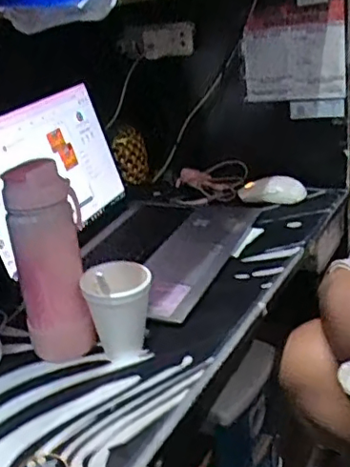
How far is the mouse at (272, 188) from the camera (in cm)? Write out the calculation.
Endpoints: (237, 190), (307, 190)
Real size ≈ 12.2 cm
Apparent size = 307 − 237 = 70 px
Focal length ≈ 580 px
Depth = focal length × real size / apparent size = 580 × 12.2 / 70 = 101.1 cm
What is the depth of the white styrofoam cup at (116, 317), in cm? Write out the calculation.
Endpoints: (115, 261), (115, 360)
Real size ≈ 11.1 cm
Apparent size = 360 − 261 = 99 px
Depth = focal length × real size / apparent size = 580 × 11.1 / 99 = 65.0 cm
